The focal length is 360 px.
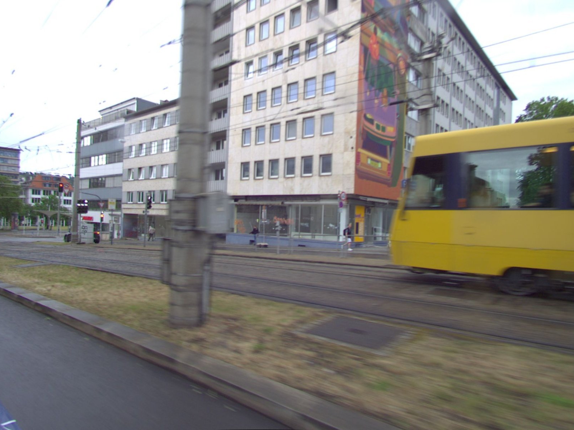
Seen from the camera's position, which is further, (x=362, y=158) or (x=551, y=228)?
(x=362, y=158)

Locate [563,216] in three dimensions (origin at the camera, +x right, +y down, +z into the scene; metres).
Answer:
(4.98, 0.03, 6.83)

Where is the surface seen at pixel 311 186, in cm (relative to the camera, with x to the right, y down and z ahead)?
(165, -194, 2548)

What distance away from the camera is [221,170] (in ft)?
111

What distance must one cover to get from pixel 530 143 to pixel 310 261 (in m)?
7.68

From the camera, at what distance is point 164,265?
12.0 m

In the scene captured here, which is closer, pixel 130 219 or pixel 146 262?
pixel 146 262

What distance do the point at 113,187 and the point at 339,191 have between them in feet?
111

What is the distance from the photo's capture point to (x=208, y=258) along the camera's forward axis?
1504cm

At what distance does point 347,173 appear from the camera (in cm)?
2383

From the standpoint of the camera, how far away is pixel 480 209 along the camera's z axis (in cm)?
757

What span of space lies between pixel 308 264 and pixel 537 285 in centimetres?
669

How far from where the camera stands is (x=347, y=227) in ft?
75.8

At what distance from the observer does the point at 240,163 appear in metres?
30.0

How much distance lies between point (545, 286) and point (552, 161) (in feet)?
11.2

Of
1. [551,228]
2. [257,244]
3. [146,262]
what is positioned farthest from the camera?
[257,244]

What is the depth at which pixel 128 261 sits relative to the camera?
13606 millimetres

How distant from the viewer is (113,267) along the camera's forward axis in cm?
1116

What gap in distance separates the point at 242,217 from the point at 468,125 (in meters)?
25.8

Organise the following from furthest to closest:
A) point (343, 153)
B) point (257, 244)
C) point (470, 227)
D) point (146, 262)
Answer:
1. point (257, 244)
2. point (343, 153)
3. point (146, 262)
4. point (470, 227)

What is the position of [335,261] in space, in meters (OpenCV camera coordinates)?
(1.77, 1.66, 13.40)

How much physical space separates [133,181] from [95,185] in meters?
12.9

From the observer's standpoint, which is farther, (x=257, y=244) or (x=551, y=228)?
(x=257, y=244)
